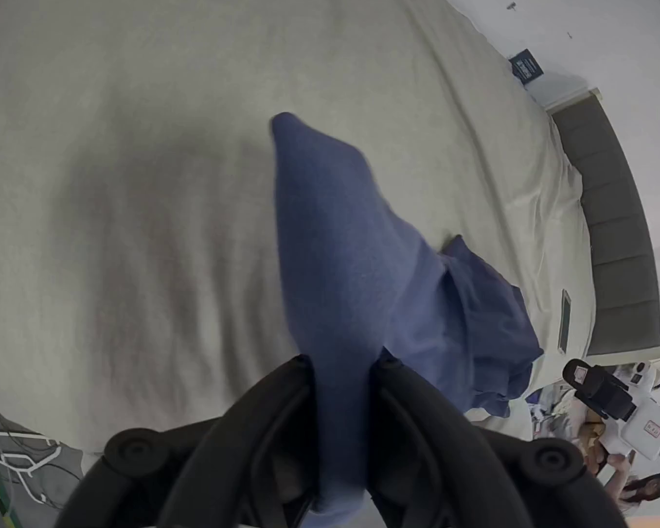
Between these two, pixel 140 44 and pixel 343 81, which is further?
pixel 343 81

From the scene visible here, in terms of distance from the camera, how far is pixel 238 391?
0.172m

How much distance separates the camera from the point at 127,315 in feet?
0.465

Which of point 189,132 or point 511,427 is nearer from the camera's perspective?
point 189,132

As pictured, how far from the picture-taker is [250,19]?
19.6cm

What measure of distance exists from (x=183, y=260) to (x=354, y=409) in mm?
137

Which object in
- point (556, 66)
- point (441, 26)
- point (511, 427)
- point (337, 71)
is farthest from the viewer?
point (556, 66)

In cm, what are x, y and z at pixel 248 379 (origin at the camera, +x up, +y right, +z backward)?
(-8.1, -5.7, -17.8)

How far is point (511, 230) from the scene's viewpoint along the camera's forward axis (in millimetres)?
407

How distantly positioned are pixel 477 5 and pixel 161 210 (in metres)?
1.218

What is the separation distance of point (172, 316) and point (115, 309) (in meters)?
0.038

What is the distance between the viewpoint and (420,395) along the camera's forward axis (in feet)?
0.233

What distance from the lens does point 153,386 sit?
145 mm

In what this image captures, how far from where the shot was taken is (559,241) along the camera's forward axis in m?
0.572

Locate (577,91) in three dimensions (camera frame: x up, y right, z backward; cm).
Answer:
(80.3, 119.9, -77.6)

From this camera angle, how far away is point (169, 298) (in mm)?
157

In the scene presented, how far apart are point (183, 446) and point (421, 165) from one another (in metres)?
0.323

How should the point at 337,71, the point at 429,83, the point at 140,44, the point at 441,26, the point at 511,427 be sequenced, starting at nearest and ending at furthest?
the point at 140,44
the point at 337,71
the point at 429,83
the point at 511,427
the point at 441,26

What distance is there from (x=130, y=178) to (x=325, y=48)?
24.0cm

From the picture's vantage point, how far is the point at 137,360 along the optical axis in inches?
5.59

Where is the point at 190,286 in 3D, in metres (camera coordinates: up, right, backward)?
(-0.016, -0.090, -0.165)

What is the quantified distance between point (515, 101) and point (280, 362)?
910mm

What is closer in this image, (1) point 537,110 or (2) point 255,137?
(2) point 255,137
